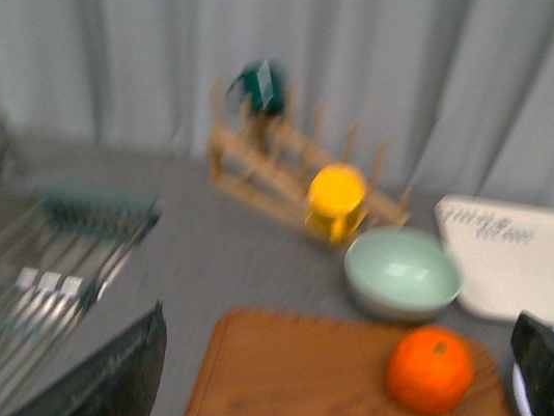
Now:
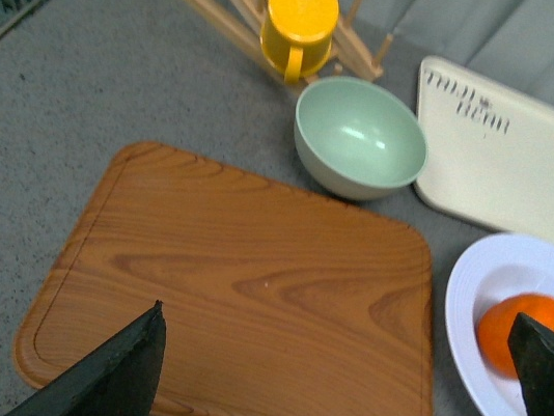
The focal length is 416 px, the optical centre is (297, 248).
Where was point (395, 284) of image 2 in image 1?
[467, 389]
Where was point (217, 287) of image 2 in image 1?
[314, 415]
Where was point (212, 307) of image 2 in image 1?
out of view
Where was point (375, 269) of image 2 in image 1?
hidden
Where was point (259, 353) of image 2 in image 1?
out of view
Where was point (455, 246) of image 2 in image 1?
hidden
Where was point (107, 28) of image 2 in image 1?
[195, 232]
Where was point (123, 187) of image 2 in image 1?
[227, 345]
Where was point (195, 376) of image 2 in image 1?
out of view
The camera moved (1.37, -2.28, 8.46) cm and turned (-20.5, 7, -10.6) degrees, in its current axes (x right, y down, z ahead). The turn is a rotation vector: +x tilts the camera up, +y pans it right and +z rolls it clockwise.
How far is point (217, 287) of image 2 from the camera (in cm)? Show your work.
Match in image 1: (314, 415)
Lens distortion: small
Without the rotation = (314, 415) rotated by (20.5, -7, 10.6) degrees = (248, 255)
Disparity in y = 255 − 287 = -32 px
Pixels from centre = 255 − 248 = 7 px
Depth = (focal length × move down − pixels from centre × move ahead) ÷ disparity = (416 × (-2.28) − 7 × 8.46) ÷ (-32) = (-948.48 − 59.22) ÷ (-32) = -1007.7 ÷ (-32) = 31.5 cm
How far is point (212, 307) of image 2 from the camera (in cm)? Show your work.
Match in image 1: out of view, so can't triangulate
Estimated depth ≈ 30.9 cm
